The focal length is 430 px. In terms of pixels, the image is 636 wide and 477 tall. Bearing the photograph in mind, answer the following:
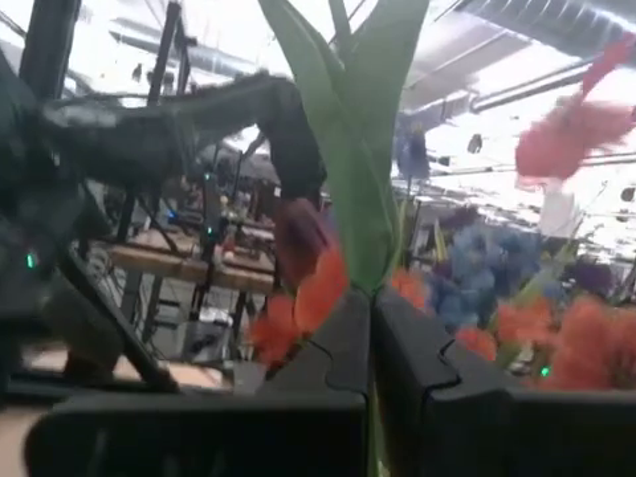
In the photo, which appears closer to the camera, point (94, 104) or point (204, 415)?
point (204, 415)

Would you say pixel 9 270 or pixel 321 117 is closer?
pixel 321 117

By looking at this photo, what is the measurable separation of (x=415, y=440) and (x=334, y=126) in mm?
78

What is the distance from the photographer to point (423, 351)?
0.231 ft

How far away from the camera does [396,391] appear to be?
3.02 inches

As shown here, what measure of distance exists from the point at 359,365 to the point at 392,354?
1.4 cm

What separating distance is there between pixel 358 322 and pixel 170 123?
276mm

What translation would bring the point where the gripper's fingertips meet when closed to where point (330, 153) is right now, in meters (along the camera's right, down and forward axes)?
(-0.009, -0.040, 0.006)

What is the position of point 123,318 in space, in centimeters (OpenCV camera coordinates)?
(-23.4, 9.7, 52.3)

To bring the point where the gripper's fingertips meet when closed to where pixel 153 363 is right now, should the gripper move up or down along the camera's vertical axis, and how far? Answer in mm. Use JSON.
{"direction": "down", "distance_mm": 137}

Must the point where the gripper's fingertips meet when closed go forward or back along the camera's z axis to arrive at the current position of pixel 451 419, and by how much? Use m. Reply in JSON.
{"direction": "back", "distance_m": 0.055}

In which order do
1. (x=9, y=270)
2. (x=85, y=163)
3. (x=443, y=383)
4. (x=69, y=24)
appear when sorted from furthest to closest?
(x=69, y=24) > (x=85, y=163) > (x=9, y=270) > (x=443, y=383)

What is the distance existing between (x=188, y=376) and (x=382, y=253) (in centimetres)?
63.0

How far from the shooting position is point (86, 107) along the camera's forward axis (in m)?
0.286

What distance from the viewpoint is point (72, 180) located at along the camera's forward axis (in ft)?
0.921

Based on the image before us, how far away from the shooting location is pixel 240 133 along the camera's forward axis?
392 mm

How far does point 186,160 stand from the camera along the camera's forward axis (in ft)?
1.072

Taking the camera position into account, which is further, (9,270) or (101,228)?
(101,228)

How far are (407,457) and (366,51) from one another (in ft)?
0.311

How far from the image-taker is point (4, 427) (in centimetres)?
46.2

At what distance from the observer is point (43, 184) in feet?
0.865

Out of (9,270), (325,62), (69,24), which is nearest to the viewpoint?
(325,62)

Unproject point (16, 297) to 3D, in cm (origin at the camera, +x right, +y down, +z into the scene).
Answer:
(-16.3, 3.2, 23.4)

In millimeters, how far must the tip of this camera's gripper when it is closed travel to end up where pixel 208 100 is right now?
309

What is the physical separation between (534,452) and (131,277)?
6.306ft

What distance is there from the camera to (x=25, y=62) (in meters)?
0.479

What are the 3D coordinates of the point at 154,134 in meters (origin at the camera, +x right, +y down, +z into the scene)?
(-0.115, -0.073, 0.303)
